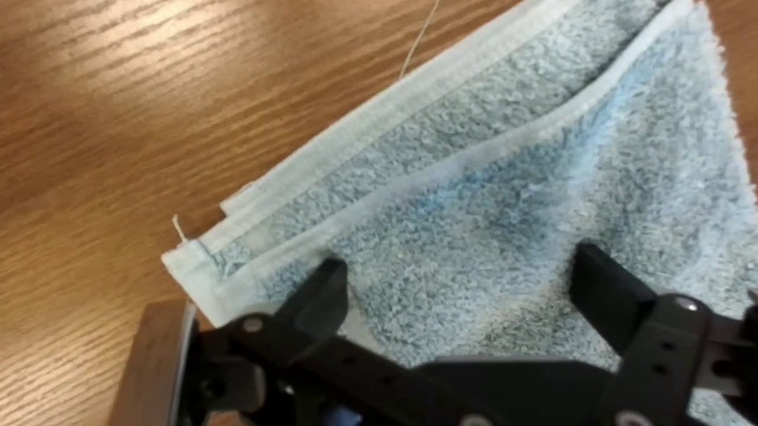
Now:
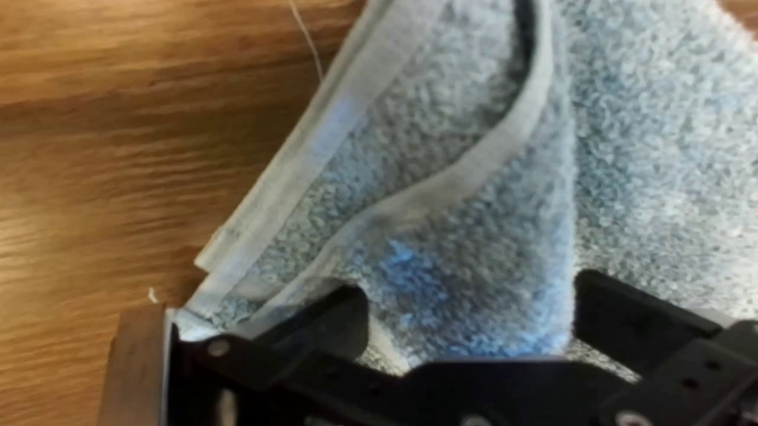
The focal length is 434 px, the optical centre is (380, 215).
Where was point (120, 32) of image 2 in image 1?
out of view
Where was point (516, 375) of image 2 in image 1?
on the gripper
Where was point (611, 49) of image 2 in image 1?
out of view
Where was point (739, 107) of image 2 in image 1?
out of view
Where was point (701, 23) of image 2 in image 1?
out of view
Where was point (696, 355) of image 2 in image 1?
on the gripper
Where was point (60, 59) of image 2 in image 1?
out of view
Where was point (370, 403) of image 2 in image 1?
on the gripper
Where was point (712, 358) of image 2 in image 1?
on the gripper
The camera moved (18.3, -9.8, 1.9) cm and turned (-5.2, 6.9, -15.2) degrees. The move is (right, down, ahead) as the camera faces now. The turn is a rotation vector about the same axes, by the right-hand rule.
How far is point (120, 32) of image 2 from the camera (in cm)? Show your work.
Match in image 1: out of view, so can't triangulate
Depth by eye ≈ 10.8 cm
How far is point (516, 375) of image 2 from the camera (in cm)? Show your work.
Match in image 1: it moves with the camera, so can't triangulate
Depth by eye ≈ 8.6 cm
